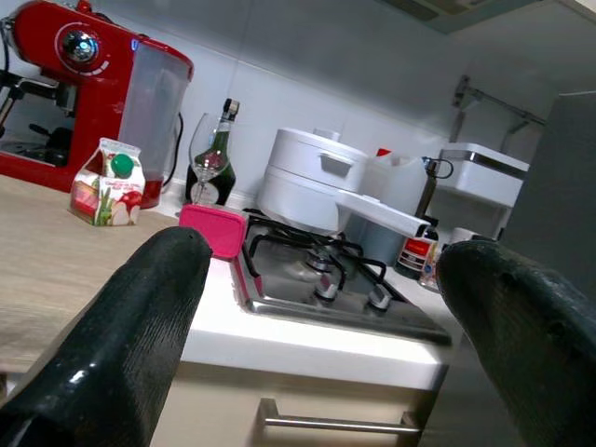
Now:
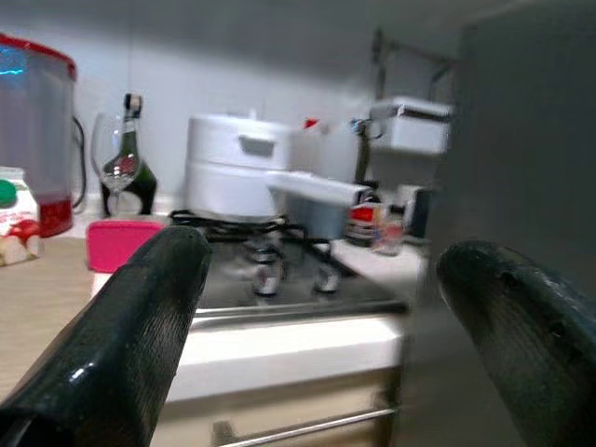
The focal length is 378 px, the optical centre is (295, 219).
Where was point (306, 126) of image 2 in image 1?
[378, 155]
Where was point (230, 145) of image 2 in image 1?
[310, 160]
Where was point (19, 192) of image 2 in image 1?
[134, 167]
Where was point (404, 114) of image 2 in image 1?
[474, 160]
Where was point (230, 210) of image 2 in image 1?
[298, 218]
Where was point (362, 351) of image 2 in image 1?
[403, 368]
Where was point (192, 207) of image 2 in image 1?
[264, 208]
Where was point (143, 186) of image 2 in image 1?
[224, 181]
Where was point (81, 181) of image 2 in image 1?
[171, 166]
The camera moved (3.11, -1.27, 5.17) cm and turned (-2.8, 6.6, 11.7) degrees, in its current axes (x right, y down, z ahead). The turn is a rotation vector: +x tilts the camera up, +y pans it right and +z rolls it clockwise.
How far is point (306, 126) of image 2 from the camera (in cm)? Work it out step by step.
Same point in image 1: (378, 155)
Lens distortion: small
Corrected for the turn = (378, 155) rotated by (2.8, -6.6, -11.7) degrees = (318, 126)
Parallax in x = 318 - 306 = 12 px
Pixels from centre = 318 - 295 = 23 px
Depth = (focal length * move right - pixels from centre * move ahead) / parallax = (378 * 3.11 - 23 * 5.17) / 12 = (1175.58 - 118.91) / 12 = 1056.67 / 12 = 88.1 cm
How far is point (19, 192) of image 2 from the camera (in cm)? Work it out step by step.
Same point in image 1: (134, 167)
Lens distortion: small
Corrected for the turn = (134, 167) rotated by (2.8, -6.6, -11.7) degrees = (69, 185)
Parallax in x = 69 - 19 = 50 px
Pixels from centre = 69 - 295 = -226 px
Depth = (focal length * move right - pixels from centre * move ahead) / parallax = (378 * 3.11 - (-226) * 5.17) / 50 = (1175.58 - (-1168.42)) / 50 = 2344 / 50 = 46.9 cm
